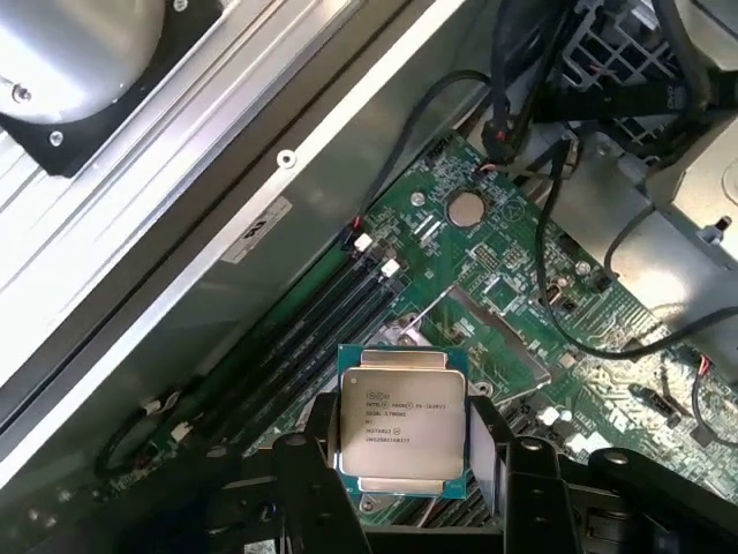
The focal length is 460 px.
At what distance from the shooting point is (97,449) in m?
0.210

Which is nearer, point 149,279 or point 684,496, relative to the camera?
point 684,496

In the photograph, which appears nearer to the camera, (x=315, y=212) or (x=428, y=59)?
(x=428, y=59)

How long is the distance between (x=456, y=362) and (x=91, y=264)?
0.268 m

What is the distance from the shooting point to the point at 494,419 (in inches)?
4.85

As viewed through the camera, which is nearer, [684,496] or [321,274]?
[684,496]

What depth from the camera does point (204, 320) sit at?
198mm

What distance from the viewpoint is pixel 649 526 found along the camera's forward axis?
87 millimetres

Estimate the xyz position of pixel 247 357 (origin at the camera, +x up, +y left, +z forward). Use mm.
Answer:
(-44, 71, 268)

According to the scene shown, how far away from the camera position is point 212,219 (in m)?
0.116

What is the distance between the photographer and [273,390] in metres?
0.265

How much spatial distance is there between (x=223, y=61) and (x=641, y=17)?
0.243 metres

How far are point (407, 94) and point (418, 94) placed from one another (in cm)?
1.2

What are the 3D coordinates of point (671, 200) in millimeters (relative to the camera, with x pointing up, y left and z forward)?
(32, -118, 174)

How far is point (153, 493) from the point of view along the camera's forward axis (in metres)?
0.084

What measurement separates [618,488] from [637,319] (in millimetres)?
190

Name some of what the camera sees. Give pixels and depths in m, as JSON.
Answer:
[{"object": "green motherboard", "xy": [506, 300], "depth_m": 0.259}, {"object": "cpu", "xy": [401, 420], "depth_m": 0.138}, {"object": "case wall", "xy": [232, 231], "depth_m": 0.116}]

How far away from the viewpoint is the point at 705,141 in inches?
7.05
